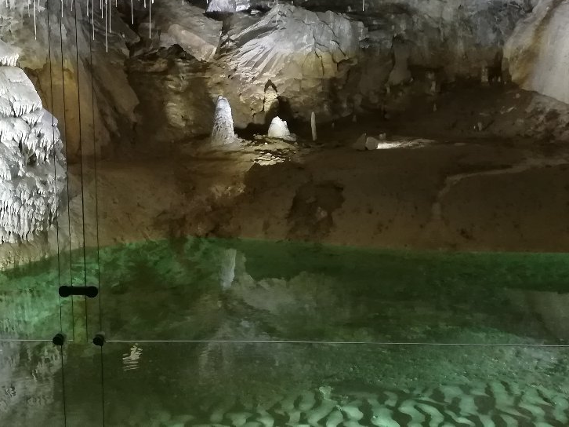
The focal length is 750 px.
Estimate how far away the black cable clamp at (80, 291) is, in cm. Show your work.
Edges: (58, 291), (98, 291)
Real size: about 20.5 cm
Size in pixels = 98 - 58 = 40 px
Depth = focal length * real size / size in pixels = 750 * 20.5 / 40 = 384.4 cm
